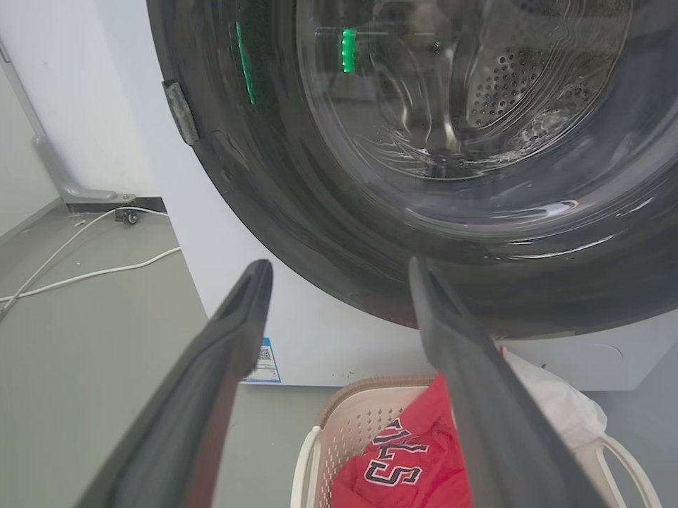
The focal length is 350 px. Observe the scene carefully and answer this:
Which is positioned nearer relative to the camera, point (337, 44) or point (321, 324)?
point (337, 44)

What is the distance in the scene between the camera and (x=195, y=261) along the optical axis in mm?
402

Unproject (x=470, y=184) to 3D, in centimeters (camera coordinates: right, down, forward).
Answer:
(13.3, -7.1, 34.8)

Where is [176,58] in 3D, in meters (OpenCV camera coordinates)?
(-0.113, -0.136, 0.240)

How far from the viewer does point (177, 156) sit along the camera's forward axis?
1.049 feet

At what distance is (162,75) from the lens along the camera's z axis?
25.4 centimetres

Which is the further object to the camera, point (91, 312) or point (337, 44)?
point (91, 312)

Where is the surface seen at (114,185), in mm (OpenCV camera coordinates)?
(-667, -202, 1041)

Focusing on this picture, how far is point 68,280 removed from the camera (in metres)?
0.85

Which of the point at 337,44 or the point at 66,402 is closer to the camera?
the point at 337,44

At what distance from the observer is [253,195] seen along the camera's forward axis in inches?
11.87

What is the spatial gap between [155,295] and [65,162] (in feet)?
1.85

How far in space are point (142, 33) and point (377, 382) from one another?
39.5cm

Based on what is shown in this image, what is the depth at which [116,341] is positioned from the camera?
0.69 metres

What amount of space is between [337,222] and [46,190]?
1.09 metres

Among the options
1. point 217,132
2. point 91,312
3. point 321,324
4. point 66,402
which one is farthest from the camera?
point 91,312

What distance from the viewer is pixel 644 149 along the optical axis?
27.9 centimetres

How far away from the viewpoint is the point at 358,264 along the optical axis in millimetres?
339

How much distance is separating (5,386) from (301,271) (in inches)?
25.89

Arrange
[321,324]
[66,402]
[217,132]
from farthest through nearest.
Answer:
1. [66,402]
2. [321,324]
3. [217,132]

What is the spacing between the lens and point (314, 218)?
31.6 cm

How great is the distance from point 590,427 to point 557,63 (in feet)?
1.16

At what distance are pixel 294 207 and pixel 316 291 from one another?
0.13m
